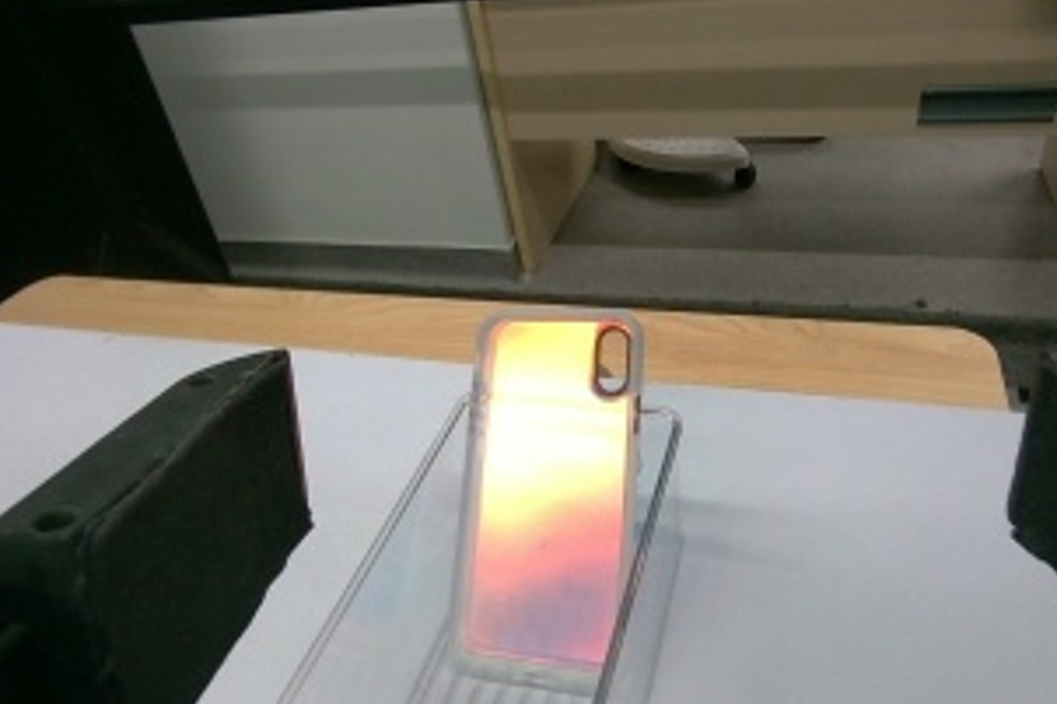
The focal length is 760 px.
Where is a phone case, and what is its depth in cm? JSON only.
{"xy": [554, 411], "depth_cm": 32.1}
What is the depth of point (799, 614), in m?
0.311
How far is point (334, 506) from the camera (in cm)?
39.5
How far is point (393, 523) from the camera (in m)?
0.284
